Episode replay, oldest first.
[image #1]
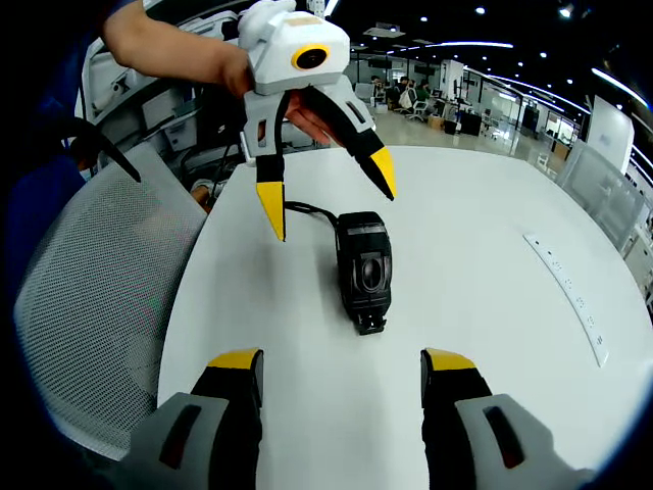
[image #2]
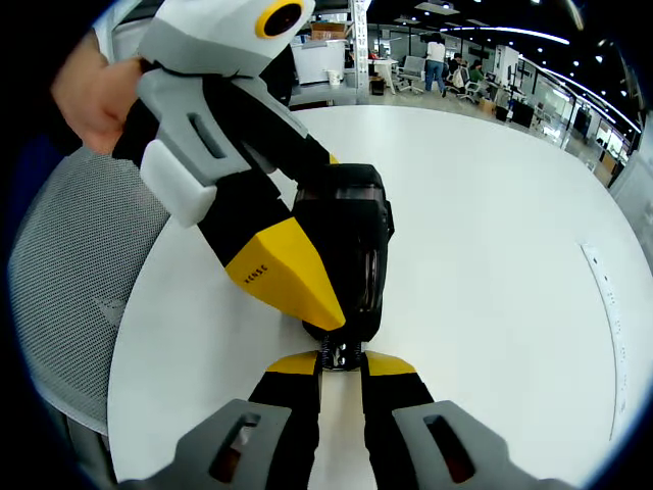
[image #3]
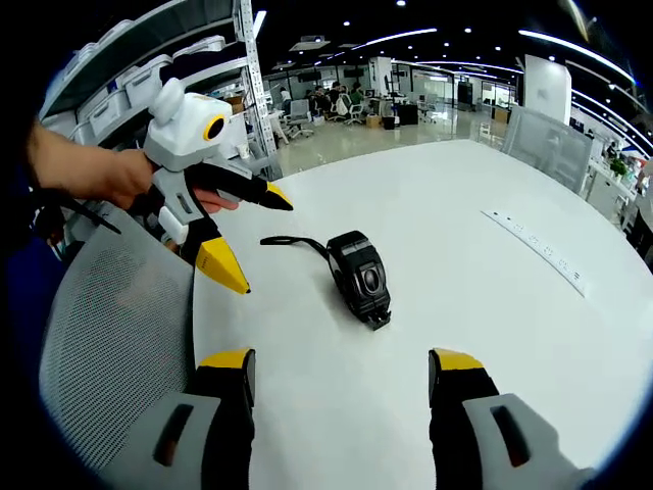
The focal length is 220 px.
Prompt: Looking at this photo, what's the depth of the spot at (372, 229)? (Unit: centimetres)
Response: 37.2 centimeters

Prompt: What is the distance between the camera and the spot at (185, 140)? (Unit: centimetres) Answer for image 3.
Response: 12.9 centimeters

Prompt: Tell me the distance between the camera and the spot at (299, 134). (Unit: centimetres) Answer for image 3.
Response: 410.9 centimeters

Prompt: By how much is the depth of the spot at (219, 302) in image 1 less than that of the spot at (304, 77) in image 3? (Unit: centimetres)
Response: 429.1 centimeters

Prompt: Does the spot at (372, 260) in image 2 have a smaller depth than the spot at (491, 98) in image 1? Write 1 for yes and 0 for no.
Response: 1

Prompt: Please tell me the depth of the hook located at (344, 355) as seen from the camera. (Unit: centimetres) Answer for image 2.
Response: 10.7 centimeters

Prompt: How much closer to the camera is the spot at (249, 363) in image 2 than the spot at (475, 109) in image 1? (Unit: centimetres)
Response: 345.5 centimeters

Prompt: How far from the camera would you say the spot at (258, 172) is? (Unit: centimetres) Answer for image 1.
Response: 15.8 centimeters

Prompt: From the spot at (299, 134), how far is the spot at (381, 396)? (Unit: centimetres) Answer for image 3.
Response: 476.6 centimeters

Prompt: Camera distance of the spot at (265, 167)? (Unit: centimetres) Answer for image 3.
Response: 104.8 centimeters

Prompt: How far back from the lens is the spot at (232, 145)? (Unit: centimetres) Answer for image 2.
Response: 7.0 centimeters

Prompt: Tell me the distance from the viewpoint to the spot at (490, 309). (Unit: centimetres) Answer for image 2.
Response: 12.7 centimeters

